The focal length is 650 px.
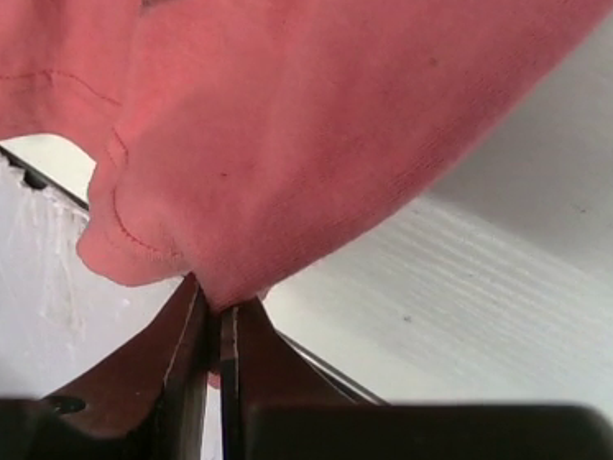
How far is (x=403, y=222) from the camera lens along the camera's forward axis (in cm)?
18.3

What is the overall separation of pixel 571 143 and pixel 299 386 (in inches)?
3.79

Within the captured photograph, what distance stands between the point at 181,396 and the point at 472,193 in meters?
0.11

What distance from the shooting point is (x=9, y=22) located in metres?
0.19

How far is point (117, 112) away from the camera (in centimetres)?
19.7

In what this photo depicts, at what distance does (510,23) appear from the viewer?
132 mm

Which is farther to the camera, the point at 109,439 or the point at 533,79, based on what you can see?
the point at 533,79

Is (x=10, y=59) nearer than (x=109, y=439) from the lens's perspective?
No

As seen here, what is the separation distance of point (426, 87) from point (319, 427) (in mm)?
118

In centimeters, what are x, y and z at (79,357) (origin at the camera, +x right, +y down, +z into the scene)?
(-12.0, 6.8, 33.3)

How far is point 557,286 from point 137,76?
12.5cm

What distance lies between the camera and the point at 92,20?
0.19 meters

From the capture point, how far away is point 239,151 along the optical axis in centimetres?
15.6

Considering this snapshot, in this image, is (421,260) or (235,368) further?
(421,260)

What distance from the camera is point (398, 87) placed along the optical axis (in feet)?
0.47

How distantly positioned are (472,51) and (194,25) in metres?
0.07

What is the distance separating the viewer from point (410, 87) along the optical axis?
0.14m

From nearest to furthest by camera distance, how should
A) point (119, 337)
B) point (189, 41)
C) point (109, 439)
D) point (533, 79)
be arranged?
point (109, 439) < point (533, 79) < point (189, 41) < point (119, 337)

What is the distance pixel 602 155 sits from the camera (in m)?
0.15

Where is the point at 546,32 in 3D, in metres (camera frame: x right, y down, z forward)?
(0.048, -0.040, 0.132)

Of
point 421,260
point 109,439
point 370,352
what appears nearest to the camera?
point 109,439

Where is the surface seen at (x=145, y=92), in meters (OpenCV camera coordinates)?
(-0.045, -0.038, 0.175)

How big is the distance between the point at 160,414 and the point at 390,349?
0.488 feet
